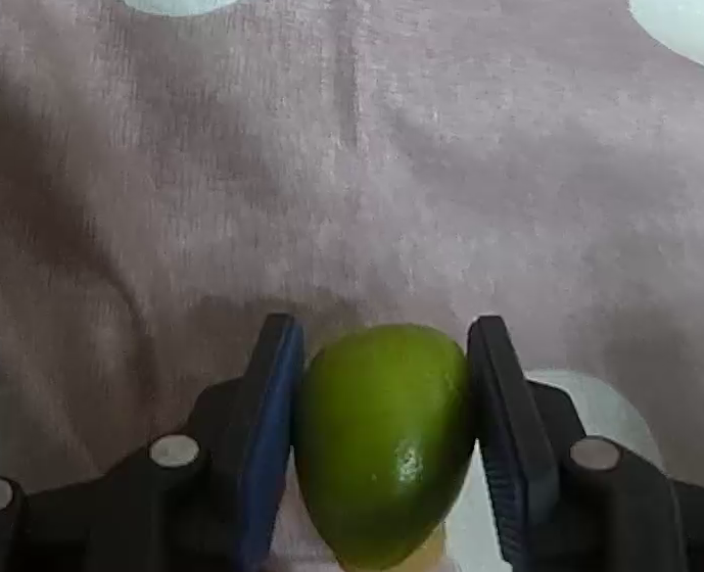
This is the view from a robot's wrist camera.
[request] The spot at (29,293) or the spot at (333,95), farther from camera?
[reply] The spot at (333,95) is further.
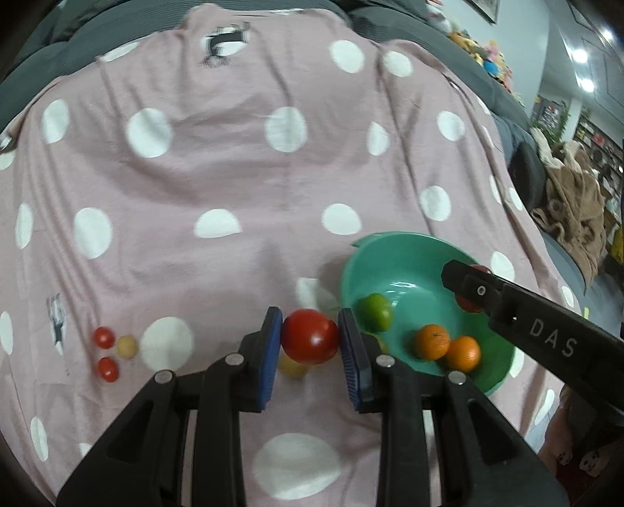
[request] The spot at (479,99) or the spot at (342,323), farther from camera?
[reply] The spot at (479,99) is further.
